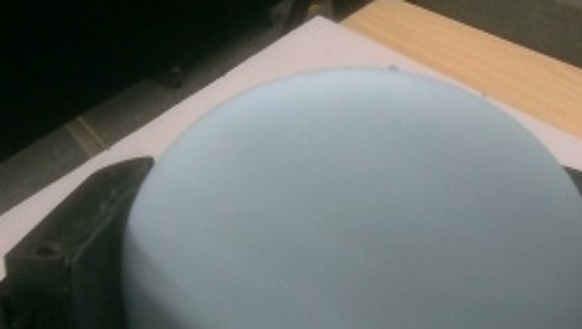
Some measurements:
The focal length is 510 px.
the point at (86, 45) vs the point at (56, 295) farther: the point at (86, 45)
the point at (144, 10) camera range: 109.9 centimetres
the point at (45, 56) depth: 98.1 centimetres
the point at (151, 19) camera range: 112.2 centimetres
